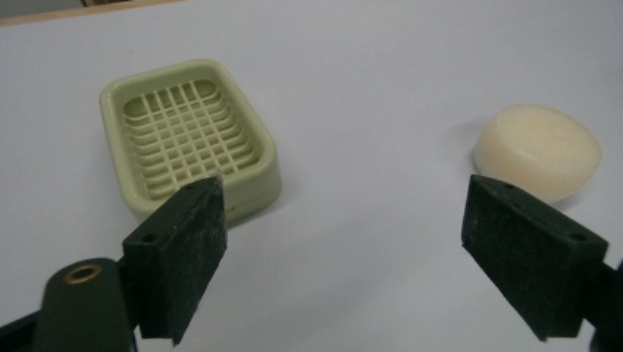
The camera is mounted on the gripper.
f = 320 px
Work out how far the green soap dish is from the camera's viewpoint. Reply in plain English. About 212 mm from the camera.
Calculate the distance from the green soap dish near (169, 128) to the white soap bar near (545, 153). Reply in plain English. ~235 mm
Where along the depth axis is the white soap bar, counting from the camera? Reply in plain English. It's roughly 186 mm from the lens.
